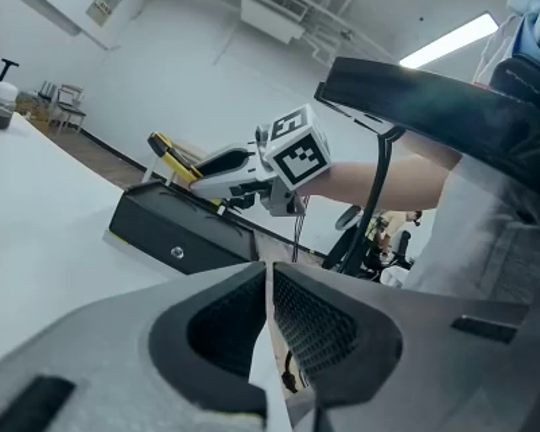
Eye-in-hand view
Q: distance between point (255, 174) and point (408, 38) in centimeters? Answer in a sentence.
A straight line from point (255, 174) to point (408, 38) would be 356 centimetres long.
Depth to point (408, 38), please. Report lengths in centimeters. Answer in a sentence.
The distance between the lens and point (408, 38) is 186 centimetres.
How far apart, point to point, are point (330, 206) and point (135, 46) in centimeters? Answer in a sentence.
The direct distance between point (330, 206) and point (135, 46) works out to 429 centimetres.
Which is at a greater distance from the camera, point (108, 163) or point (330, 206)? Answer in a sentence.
For point (108, 163) versus point (330, 206), the deeper object is point (330, 206).
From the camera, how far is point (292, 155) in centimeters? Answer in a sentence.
The picture puts point (292, 155) at a depth of 22 centimetres.
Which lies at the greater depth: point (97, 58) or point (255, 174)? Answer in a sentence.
For point (97, 58) versus point (255, 174), the deeper object is point (97, 58).
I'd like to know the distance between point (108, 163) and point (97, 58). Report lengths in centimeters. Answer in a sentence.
In the real scene, point (108, 163) and point (97, 58) are separated by 179 centimetres, point to point.
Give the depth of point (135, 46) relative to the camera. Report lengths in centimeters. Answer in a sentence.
Looking through the camera, point (135, 46) is about 217 centimetres away.
